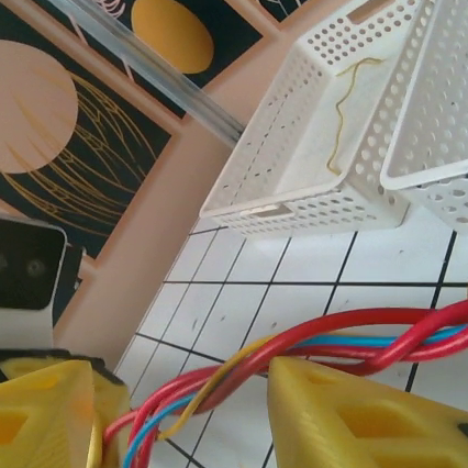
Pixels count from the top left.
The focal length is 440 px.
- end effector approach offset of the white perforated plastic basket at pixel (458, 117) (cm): 28.2
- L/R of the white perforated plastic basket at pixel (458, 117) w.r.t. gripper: right
